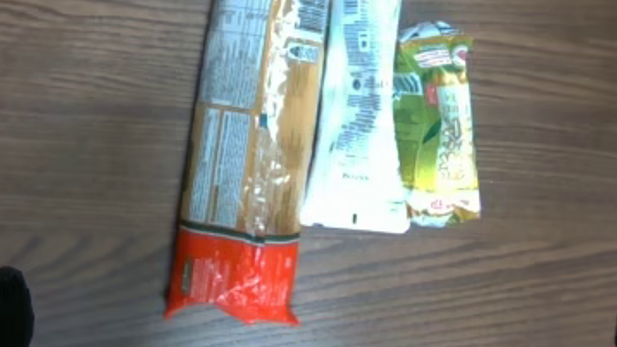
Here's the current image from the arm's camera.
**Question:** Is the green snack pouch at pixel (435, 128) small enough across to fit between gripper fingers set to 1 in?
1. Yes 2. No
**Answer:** 2.

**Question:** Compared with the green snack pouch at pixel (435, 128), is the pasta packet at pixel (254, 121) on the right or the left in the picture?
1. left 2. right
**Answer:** 1.

